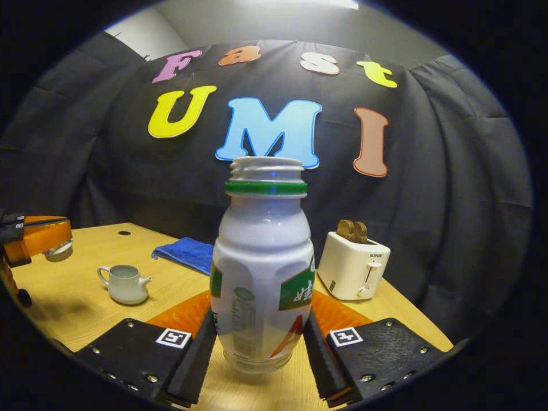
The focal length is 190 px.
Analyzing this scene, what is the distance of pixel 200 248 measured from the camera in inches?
21.04

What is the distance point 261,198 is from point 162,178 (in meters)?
0.72

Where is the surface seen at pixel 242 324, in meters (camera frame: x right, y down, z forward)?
(-0.015, 0.072, 0.076)

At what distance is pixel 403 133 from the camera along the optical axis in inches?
21.74

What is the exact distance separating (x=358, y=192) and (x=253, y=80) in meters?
0.64

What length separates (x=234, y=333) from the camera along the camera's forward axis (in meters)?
0.08

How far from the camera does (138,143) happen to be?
625mm

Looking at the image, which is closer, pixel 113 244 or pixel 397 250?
pixel 113 244

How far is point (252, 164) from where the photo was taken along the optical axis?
0.262 ft

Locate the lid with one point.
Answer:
[59,250]

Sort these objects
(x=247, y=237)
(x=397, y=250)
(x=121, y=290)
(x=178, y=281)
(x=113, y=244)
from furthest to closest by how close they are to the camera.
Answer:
(x=397, y=250)
(x=113, y=244)
(x=178, y=281)
(x=121, y=290)
(x=247, y=237)

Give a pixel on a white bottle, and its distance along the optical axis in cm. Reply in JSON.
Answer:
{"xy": [264, 269], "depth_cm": 7.2}

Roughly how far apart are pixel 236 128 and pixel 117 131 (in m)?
0.67

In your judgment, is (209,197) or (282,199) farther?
(209,197)

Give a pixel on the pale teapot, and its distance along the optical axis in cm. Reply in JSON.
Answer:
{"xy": [123, 282], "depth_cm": 20.2}

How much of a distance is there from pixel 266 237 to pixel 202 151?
637mm

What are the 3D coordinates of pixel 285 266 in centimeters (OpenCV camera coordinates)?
(0.5, 3.0, 7.4)

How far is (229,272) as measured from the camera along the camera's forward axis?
76mm

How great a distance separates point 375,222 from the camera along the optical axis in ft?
1.91

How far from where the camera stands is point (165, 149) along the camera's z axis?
621mm
